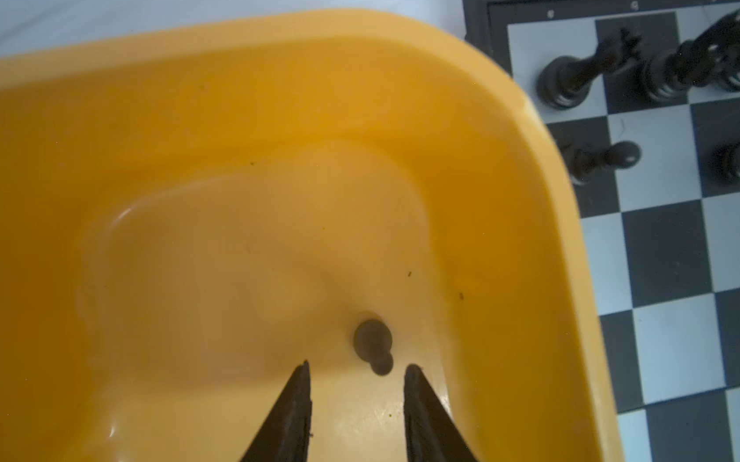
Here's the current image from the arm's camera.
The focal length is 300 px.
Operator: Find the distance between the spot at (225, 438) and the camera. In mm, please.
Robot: Approx. 120 mm.
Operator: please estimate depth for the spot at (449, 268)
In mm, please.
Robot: Approx. 118 mm.
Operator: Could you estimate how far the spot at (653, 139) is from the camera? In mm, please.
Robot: Approx. 120 mm.
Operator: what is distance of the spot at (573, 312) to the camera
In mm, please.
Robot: Approx. 68 mm.
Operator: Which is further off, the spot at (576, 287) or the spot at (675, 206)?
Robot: The spot at (675, 206).
